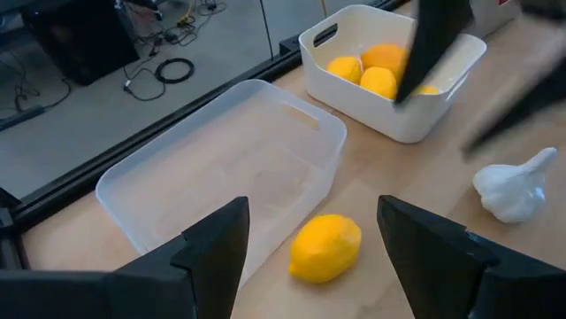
Q1. left or right: which way does the garlic bulb go to reach the yellow lemon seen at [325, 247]?
A1. left

Q2. To be placed on the garlic bulb, does the yellow lemon have to go down or up in the frame?
A2. up

Q3. Will moving the gripper forward by 200 mm overshoot the yellow lemon at the fingertips? (Y/N)
A3. Y

